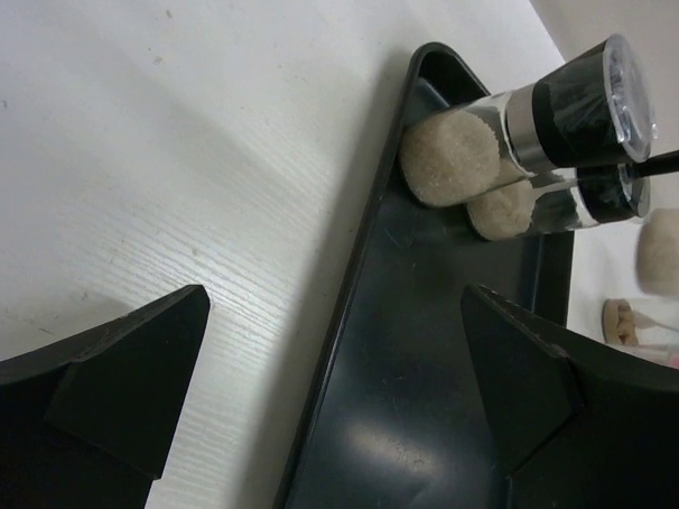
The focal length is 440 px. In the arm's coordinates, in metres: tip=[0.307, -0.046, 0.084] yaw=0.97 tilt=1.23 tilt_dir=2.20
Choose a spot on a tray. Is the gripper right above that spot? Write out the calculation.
Tray: at (393, 435)
Going straight down, the gripper lands at: (231, 307)
Error right in the picture: about 0.109 m
Error up in the picture: about -0.071 m
Picture right, in the arm's axes = (cos(yaw), sin(yaw)) = (cos(0.97), sin(0.97)) = (0.565, 0.825)
Picture up, in the arm's axes = (-sin(yaw), cos(yaw)) = (-0.825, 0.565)
Move = error right * picture right + error up * picture up = 0.109 * (0.565, 0.825) + (-0.071) * (-0.825, 0.565) = (0.120, 0.050) m
Target = tip + move = (0.307, -0.046) + (0.120, 0.050) = (0.427, 0.004) m
Length of the move = sqrt(0.120^2 + 0.050^2) = 0.130 m
Lined up (within 0.02 m)? 0.130 >= 0.02, so no
